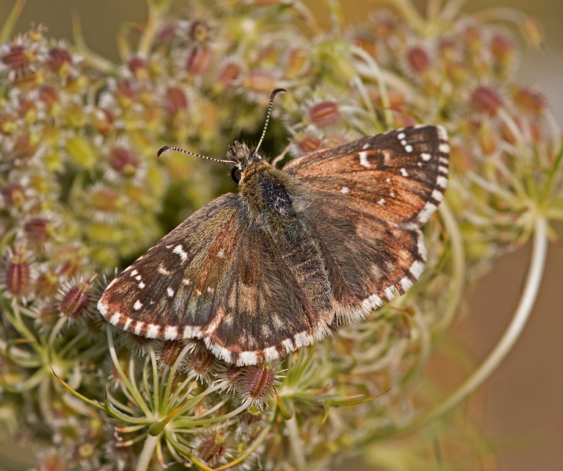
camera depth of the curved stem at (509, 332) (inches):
2.2
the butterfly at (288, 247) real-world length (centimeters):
2.5
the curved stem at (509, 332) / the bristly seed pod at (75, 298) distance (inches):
1.3
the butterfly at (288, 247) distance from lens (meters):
0.049
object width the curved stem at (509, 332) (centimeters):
0.1
